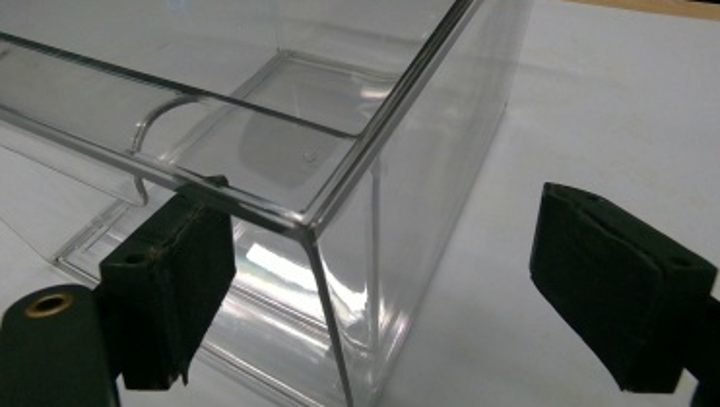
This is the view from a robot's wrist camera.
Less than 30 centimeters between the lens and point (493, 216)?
Yes.
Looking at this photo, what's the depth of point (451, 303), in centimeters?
Roughly 16.6 centimeters.
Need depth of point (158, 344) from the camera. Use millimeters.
Roughly 67 millimeters.
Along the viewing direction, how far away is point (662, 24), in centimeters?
Roughly 29.4 centimeters.
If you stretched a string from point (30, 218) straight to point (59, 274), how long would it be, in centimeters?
Roughly 3.0 centimeters.
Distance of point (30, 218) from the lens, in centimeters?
Roughly 16.6 centimeters.
